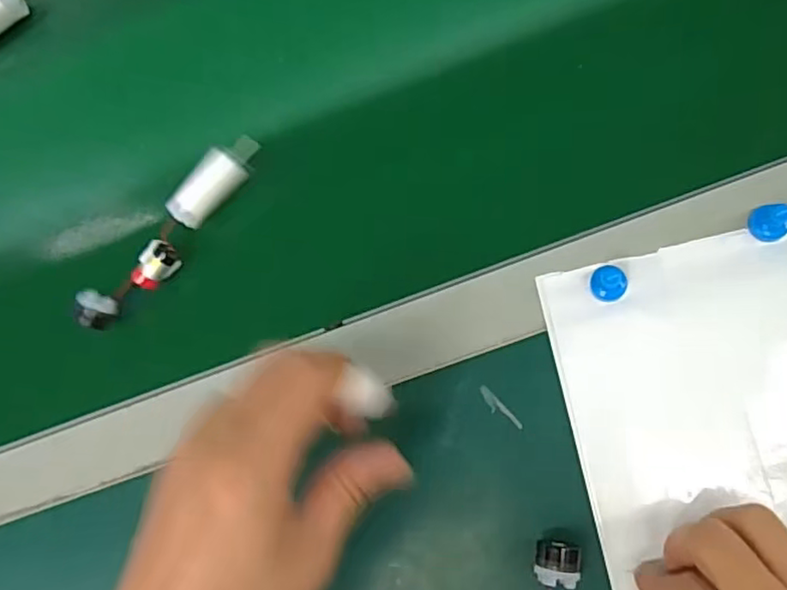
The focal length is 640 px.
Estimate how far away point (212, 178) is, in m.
0.379
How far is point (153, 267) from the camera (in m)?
0.381
